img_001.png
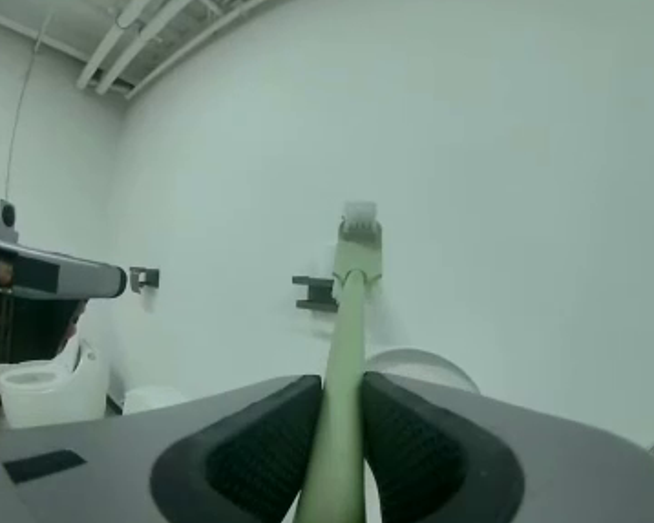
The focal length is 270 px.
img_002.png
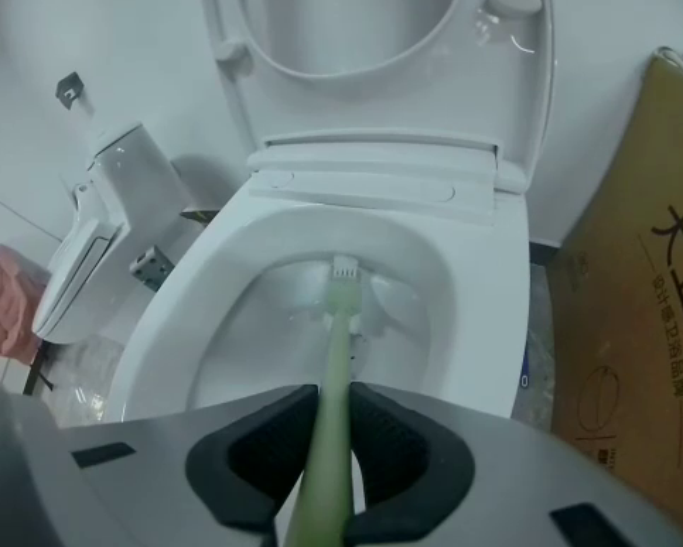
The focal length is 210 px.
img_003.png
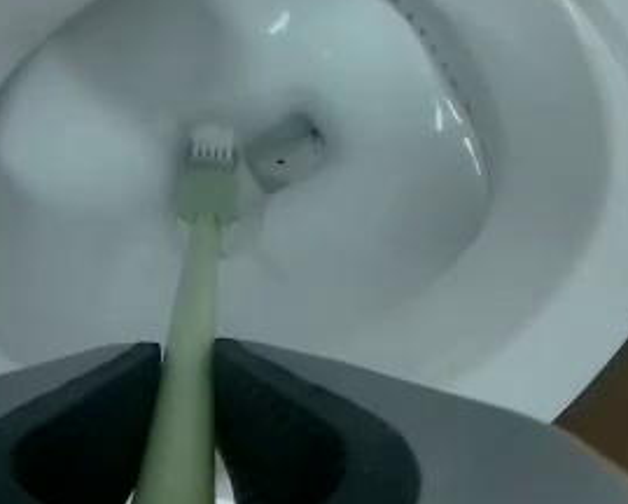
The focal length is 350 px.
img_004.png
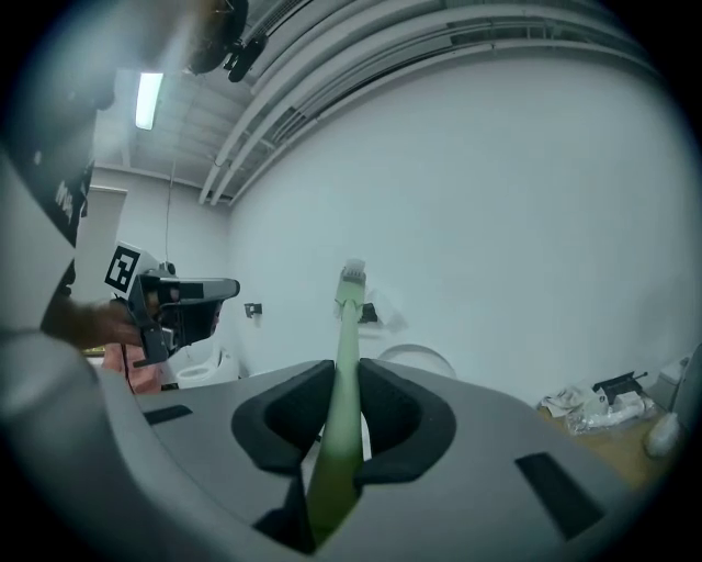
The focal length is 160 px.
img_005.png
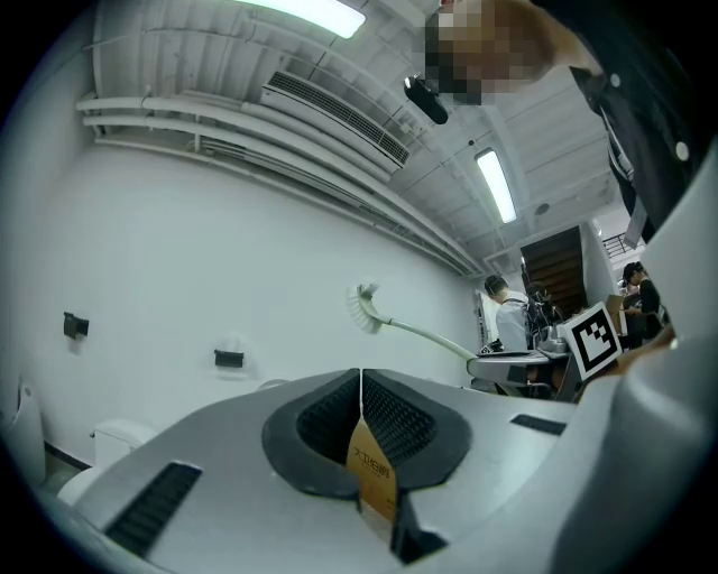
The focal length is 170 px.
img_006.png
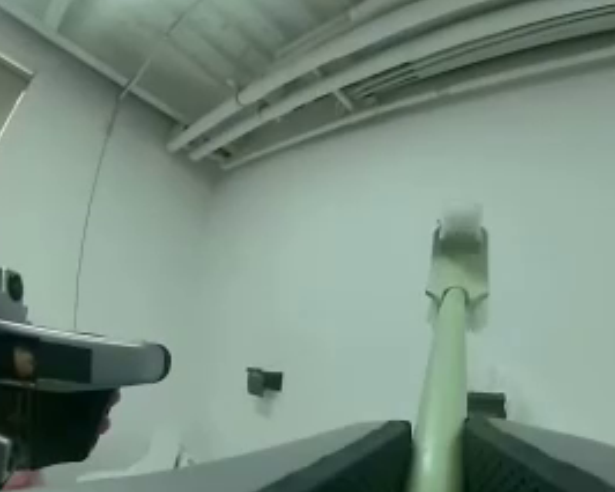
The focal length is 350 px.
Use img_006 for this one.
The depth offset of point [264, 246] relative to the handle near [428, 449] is 223.7 centimetres.
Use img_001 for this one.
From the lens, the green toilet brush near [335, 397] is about 10.5 centimetres away.
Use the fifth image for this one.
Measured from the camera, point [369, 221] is 191.3 centimetres away.
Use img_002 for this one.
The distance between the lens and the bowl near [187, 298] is 20.7 centimetres.
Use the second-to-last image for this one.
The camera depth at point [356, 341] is 145.6 centimetres.
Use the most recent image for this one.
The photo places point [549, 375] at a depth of 93.0 centimetres.
